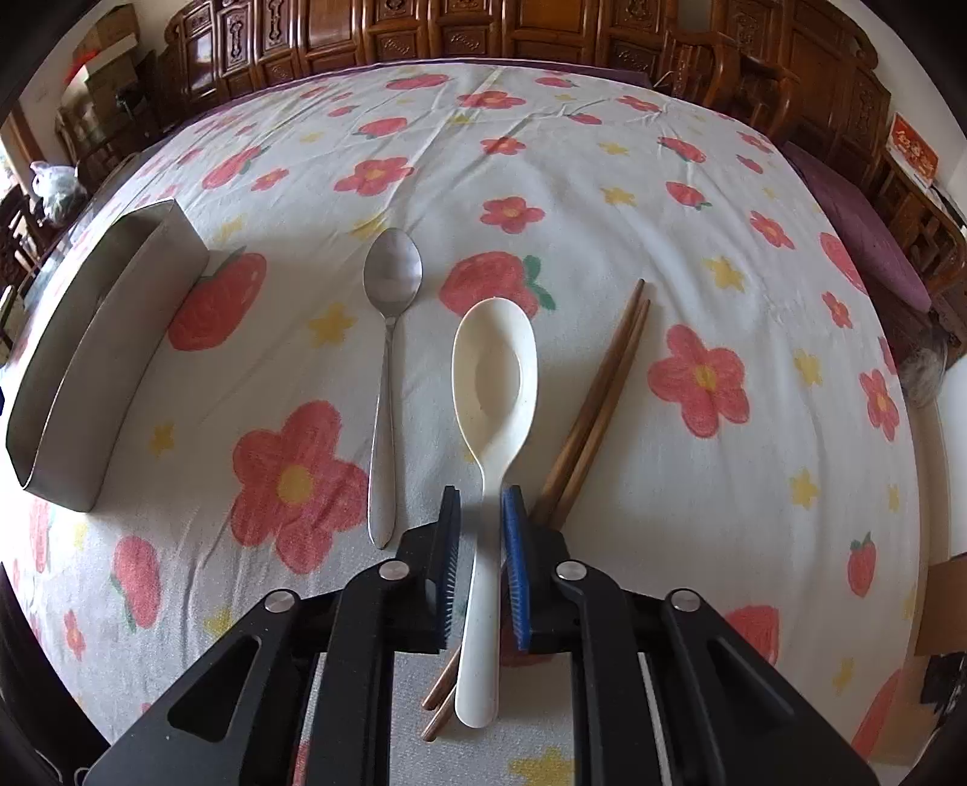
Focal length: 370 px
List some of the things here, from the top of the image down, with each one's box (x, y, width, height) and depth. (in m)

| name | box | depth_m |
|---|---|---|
| silver metal spoon | [363, 228, 59, 321] | 0.167 |
| brown wooden chopstick | [420, 279, 230, 463] | 0.132 |

